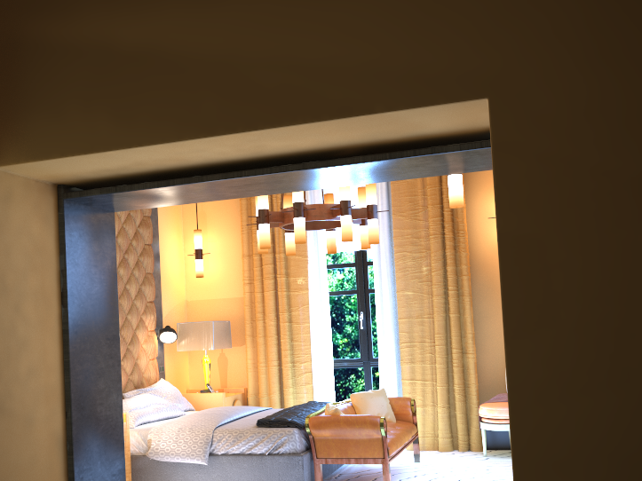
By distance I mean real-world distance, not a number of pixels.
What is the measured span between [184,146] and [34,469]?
6.25ft

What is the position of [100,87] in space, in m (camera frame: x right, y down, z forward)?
(-1.09, -0.76, 3.91)

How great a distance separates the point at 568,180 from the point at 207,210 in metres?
6.10

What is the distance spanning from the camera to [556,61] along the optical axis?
333 centimetres

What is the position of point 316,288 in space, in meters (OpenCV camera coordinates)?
(-0.05, 0.51, 8.35)

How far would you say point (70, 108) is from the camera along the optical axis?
12.9 ft

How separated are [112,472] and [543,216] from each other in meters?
3.06

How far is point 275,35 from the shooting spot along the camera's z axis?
368cm

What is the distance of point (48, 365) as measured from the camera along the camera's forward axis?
430 cm

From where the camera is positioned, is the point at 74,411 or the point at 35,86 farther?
the point at 74,411

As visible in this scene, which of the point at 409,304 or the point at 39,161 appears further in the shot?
the point at 409,304

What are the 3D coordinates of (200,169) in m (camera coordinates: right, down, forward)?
(-0.67, -0.40, 4.39)

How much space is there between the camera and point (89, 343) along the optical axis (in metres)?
4.65

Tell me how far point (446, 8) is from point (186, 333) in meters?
5.38

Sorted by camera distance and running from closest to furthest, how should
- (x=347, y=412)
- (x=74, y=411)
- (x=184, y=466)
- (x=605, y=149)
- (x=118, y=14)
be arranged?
(x=605, y=149) < (x=118, y=14) < (x=74, y=411) < (x=184, y=466) < (x=347, y=412)

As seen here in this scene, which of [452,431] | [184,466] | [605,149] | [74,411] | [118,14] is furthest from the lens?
[452,431]

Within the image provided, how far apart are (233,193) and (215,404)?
3811mm

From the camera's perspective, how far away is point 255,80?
3.68 metres

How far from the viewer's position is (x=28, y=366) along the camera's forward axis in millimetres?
4127

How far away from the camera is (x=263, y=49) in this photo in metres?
3.69

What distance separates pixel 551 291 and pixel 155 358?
5448mm

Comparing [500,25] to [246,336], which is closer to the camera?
[500,25]

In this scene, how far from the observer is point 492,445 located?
25.7 feet
